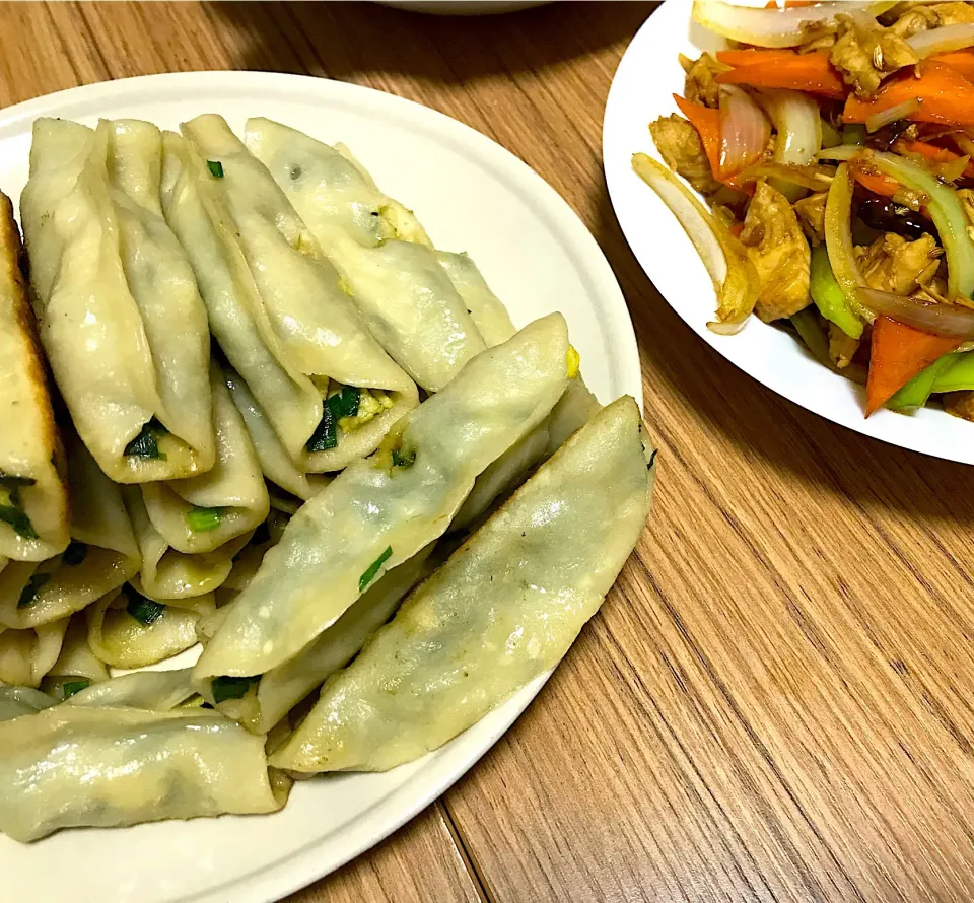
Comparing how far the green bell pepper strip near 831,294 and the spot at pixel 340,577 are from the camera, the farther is the green bell pepper strip near 831,294.
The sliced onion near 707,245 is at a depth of 30cm.
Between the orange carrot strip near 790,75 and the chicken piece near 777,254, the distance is 6cm.
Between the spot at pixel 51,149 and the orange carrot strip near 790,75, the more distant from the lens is the orange carrot strip near 790,75.
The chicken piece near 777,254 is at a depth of 29cm.
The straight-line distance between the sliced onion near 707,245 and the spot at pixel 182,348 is 13cm.
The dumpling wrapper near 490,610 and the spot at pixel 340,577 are 3cm apart.
